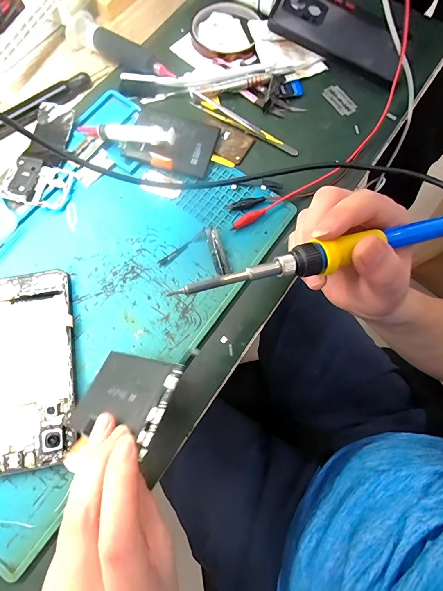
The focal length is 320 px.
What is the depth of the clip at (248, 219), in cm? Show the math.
Edge pixels: (231, 228), (270, 206)
Physical size across the view ≈ 4.2 cm
Size in pixels = √((270 − 231)² + (228 − 206)²) = 45 px
Depth = focal length × physical size / size in pixels = 320 × 4.2 / 45 = 29.9 cm
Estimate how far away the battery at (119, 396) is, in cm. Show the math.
Edge pixels: (121, 353), (69, 469)
Physical size across the view ≈ 9.3 cm
Size in pixels = √((121 − 69)² + (469 − 353)²) = 127 px
Depth = focal length × physical size / size in pixels = 320 × 9.3 / 127 = 23.4 cm
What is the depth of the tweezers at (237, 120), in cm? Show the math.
Edge pixels: (189, 93), (296, 157)
Physical size across the view ≈ 13.3 cm
Size in pixels = √((296 − 189)² + (157 − 93)²) = 125 px
Depth = focal length × physical size / size in pixels = 320 × 13.3 / 125 = 34.0 cm
